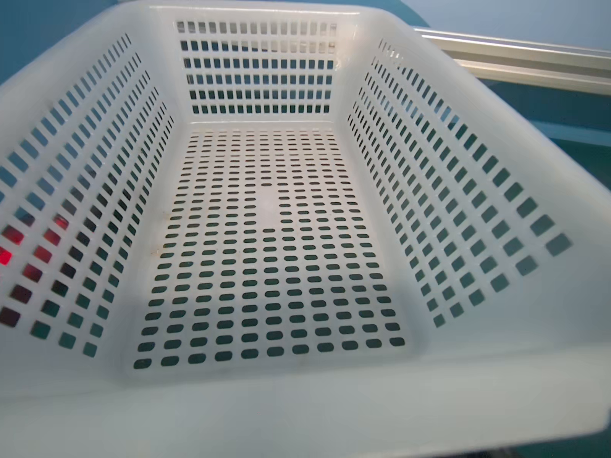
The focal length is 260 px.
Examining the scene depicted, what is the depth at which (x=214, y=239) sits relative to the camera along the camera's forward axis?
0.683ft

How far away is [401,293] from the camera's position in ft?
0.625

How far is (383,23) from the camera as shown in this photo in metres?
0.249

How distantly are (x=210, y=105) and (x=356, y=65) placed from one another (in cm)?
16.8

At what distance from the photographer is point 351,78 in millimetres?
294

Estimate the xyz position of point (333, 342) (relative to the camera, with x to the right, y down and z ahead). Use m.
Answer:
(0.018, 0.069, 0.164)

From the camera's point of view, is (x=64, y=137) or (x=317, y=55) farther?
(x=317, y=55)

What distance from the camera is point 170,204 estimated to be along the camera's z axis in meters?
0.228

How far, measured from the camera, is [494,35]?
31.7 cm

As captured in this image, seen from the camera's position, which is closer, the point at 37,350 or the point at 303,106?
the point at 37,350

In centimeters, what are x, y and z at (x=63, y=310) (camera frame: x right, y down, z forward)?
(-12.7, 4.0, 12.6)

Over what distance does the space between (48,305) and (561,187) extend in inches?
9.54

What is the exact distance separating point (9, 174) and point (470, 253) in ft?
0.774

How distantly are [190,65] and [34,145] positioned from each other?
20.0cm

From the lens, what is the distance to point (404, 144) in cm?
21.1

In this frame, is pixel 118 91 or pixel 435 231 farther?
pixel 118 91

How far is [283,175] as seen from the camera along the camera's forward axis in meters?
0.265
